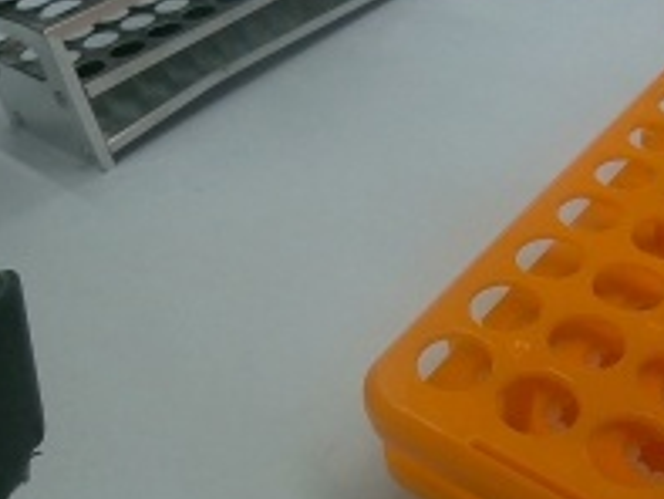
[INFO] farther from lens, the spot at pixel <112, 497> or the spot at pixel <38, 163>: The spot at pixel <38, 163>.
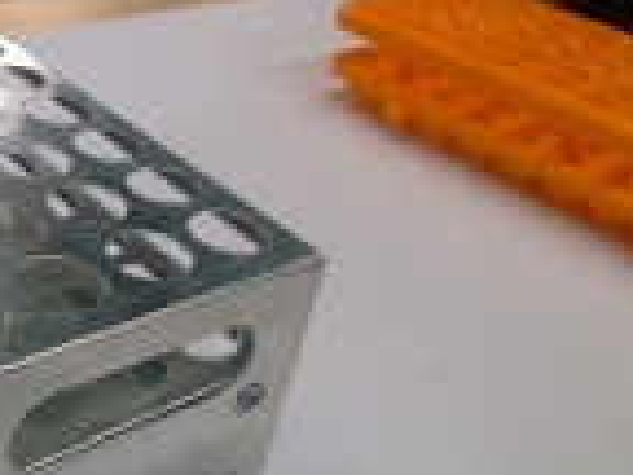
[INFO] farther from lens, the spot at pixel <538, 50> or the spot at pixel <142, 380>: The spot at pixel <538, 50>.
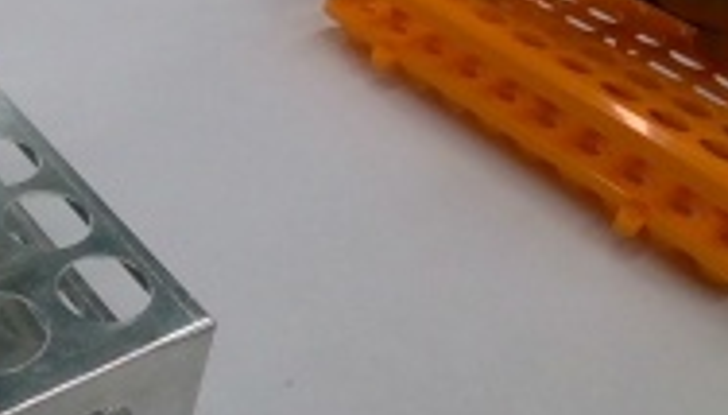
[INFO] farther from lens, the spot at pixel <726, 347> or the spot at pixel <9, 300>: The spot at pixel <726, 347>.
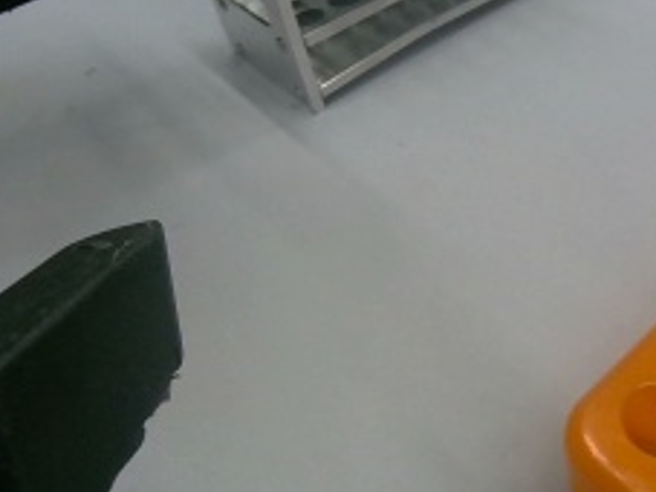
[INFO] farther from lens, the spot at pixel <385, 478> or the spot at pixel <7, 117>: The spot at pixel <7, 117>.
